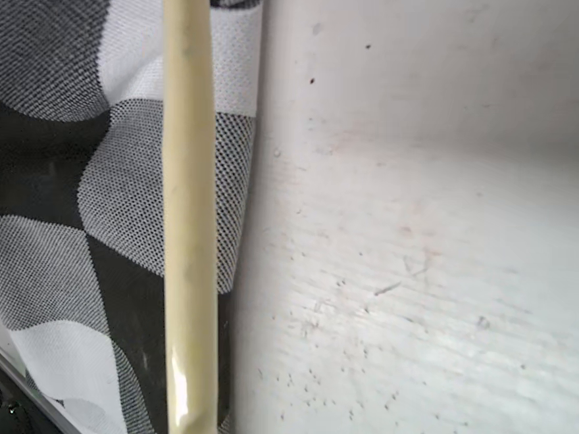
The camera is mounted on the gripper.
Input: Work out how far the spot at pixel (x=294, y=416) is from the camera's viewpoint. Say it as you would aloud.
Output: twenty-two centimetres
Input: Let me know how far beyond the spot at pixel (x=465, y=13) the spot at pixel (x=316, y=419) sits along the viewing direction. Say it as you would aloud.
Output: six centimetres
Input: From where this photo was taken, how far away is the spot at pixel (x=418, y=78)? Say it as you would aloud.
Output: sixteen centimetres
Input: Give the depth of the spot at pixel (x=341, y=361) relative to the camera. Say it as you would aloud.
Output: twenty centimetres
